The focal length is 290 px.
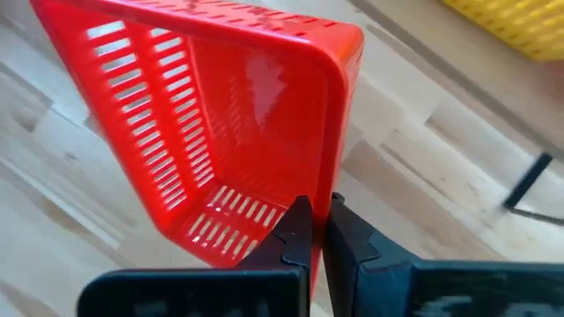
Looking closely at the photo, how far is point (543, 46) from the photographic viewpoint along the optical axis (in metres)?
0.28

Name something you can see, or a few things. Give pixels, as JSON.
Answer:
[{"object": "glossy red plastic basket", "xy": [239, 132]}]

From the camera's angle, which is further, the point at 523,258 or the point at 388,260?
the point at 523,258

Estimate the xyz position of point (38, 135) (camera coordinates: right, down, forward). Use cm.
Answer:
(-27.3, -2.7, 31.0)

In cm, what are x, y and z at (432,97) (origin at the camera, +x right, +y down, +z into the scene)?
(15.5, -6.6, 30.1)

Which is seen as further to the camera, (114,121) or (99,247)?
(99,247)

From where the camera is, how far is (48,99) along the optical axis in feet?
1.01

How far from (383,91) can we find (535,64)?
0.533ft

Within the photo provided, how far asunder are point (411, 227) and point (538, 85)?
20.2 cm

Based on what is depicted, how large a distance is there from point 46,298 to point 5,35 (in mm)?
291

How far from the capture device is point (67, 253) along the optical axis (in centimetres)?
30.9

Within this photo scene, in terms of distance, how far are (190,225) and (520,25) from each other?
0.34 m

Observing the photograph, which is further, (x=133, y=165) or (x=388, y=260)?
(x=133, y=165)

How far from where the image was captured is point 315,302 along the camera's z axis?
0.30 metres

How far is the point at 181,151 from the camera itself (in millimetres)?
172

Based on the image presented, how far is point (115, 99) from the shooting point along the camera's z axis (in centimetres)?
13.2

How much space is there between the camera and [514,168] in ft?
0.98

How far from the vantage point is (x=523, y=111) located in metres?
0.30
